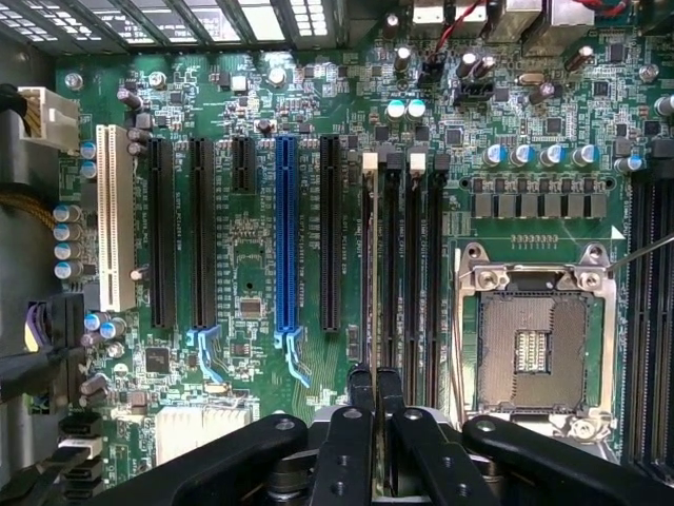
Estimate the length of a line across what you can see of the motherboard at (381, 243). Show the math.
Physical size ≈ 27.4 cm
Opposite edges: (59, 260), (632, 230)
Size in pixels = √((632 - 59)² + (260 - 230)²) = 574 px
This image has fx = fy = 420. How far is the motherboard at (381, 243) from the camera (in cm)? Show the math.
Distance from the camera = focal length × physical size / size in pixels = 420 × 27.4 / 574 = 20.0 cm
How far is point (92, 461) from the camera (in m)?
0.21
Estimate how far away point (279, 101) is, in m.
0.20
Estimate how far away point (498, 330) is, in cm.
19.5
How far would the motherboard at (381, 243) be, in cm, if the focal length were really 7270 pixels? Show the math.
Distance from the camera = focal length × physical size / size in pixels = 7270 × 27.4 / 574 = 347.0 cm
